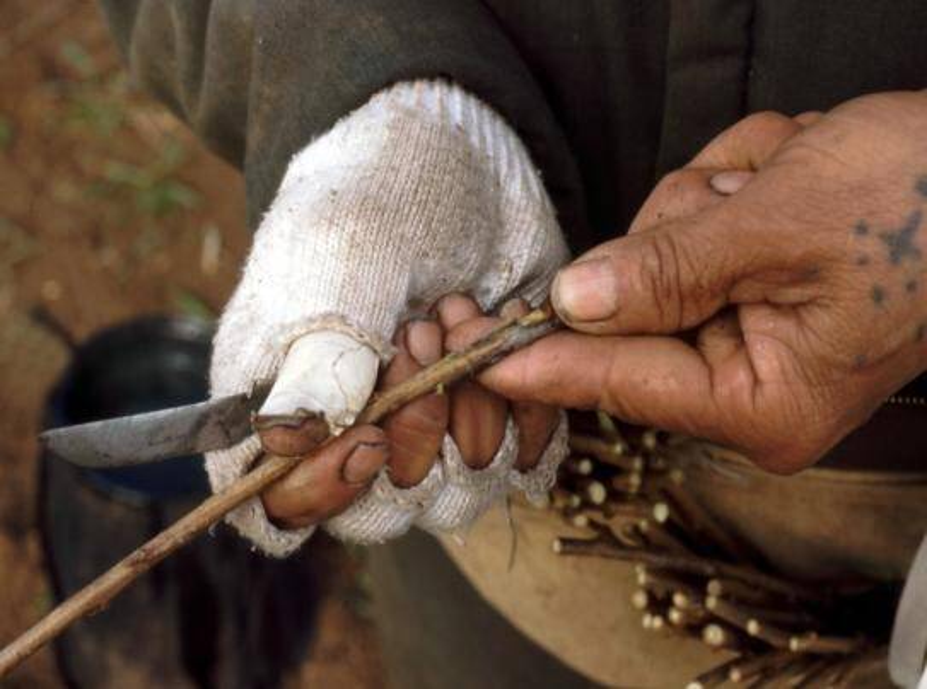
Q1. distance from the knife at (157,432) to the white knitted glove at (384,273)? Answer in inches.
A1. ~3 inches.

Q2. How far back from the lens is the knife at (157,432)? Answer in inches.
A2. ~16 inches.

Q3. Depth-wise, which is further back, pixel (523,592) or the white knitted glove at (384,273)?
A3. Pixel (523,592).

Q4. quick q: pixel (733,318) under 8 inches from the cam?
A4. No.

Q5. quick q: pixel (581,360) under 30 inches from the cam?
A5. Yes.

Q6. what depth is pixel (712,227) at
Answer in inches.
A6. ~16 inches.

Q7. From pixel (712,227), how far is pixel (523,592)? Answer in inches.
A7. ~6 inches.

